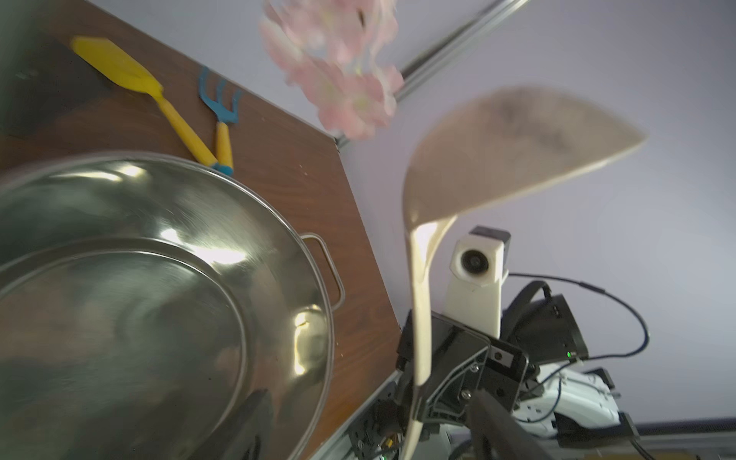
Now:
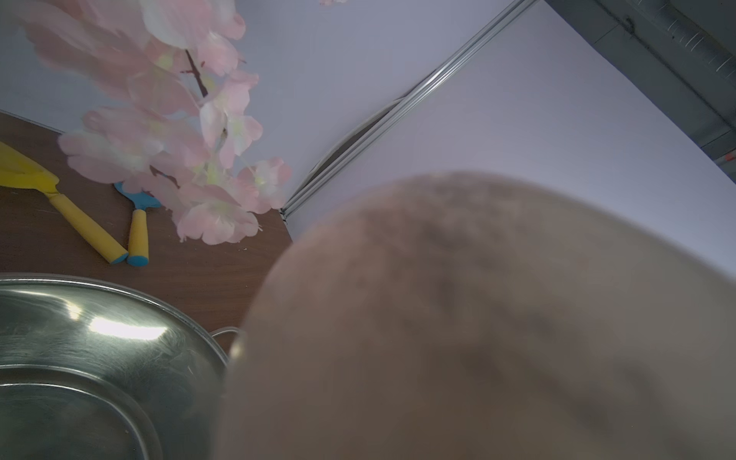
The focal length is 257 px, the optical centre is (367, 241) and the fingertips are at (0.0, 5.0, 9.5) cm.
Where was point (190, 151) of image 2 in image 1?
[344, 45]
